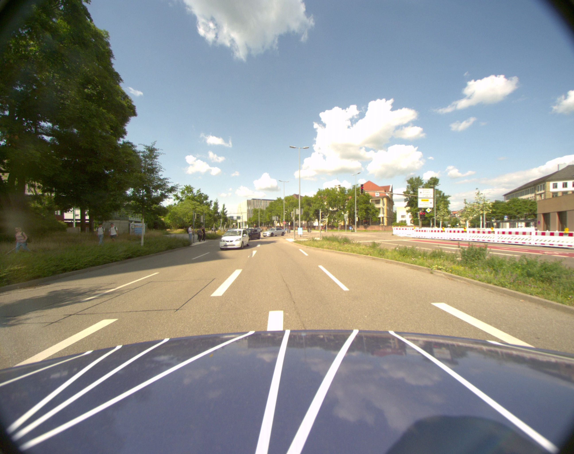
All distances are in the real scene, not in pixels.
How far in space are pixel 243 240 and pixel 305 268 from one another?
8.31 m

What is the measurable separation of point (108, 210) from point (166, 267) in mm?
13947

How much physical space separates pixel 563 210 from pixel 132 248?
3928 cm

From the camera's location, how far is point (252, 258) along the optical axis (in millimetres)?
11051

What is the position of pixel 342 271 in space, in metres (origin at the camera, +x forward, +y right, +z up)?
(7.17, 1.92, -1.51)

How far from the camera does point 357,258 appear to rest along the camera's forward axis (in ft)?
31.5

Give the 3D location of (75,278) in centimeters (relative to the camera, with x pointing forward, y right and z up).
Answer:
(741, -783, -181)

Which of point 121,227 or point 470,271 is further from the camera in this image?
point 121,227

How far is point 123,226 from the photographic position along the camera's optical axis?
2518cm

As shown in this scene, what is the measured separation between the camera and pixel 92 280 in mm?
7005

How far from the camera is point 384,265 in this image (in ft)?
26.1

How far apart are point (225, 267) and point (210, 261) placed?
2.29 meters

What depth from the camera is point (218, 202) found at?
104 ft

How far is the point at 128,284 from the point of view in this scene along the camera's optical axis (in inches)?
255

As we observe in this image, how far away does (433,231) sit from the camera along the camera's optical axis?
21987 millimetres

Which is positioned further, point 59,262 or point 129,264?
point 129,264

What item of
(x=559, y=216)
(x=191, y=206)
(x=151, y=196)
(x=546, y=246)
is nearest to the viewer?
(x=151, y=196)

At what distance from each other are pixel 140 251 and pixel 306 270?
9.58m

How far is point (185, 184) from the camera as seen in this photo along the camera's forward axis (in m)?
66.1

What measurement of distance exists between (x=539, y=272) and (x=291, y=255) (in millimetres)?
8907

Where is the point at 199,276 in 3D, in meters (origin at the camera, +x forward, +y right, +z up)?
(7.22, -3.19, -1.69)

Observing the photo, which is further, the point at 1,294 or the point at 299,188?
the point at 299,188

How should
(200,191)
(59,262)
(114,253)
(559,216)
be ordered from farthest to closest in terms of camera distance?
(200,191), (559,216), (114,253), (59,262)
